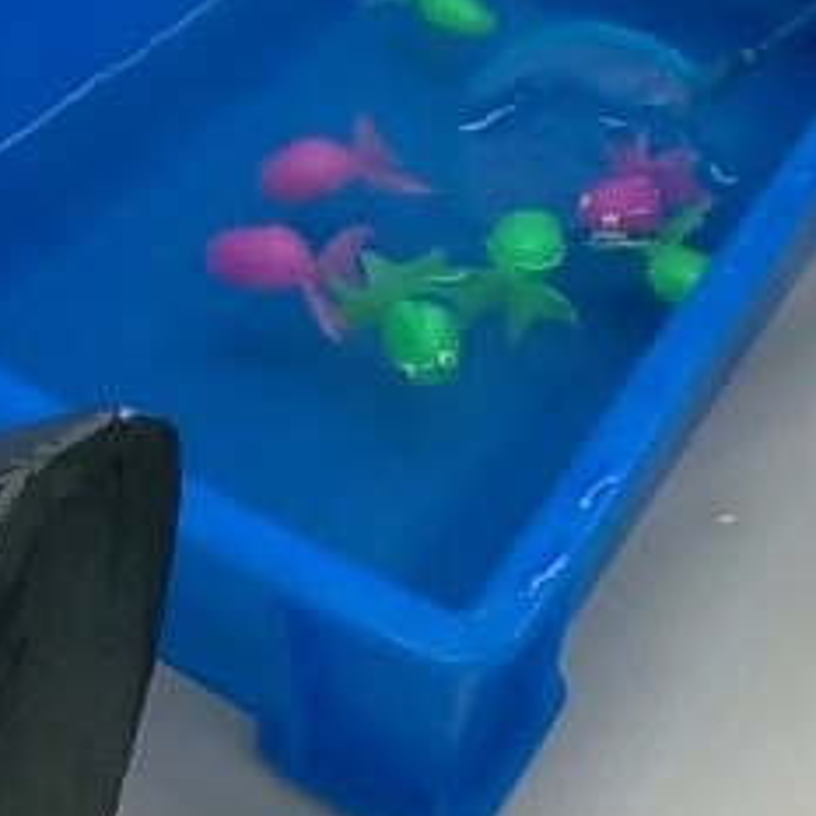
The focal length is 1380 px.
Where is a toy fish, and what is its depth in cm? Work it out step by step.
Location: (523, 243)
Edge pixels: (504, 217), (521, 339)
Span in pixels = sqrt((521 - 504)^2 + (339 - 217)^2) = 123 px
Real span ≈ 3.0 cm
Depth = focal length * real span / span in pixels = 1380 * 3.0 / 123 = 33.7 cm
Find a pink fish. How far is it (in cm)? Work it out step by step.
Location: (260, 260)
Edge pixels: (212, 244), (337, 279)
Span in pixels = sqrt((337 - 212)^2 + (279 - 244)^2) = 130 px
Real span ≈ 2.8 cm
Depth = focal length * real span / span in pixels = 1380 * 2.8 / 130 = 29.7 cm
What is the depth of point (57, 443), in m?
0.08
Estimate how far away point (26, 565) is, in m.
0.07
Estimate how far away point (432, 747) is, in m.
0.23
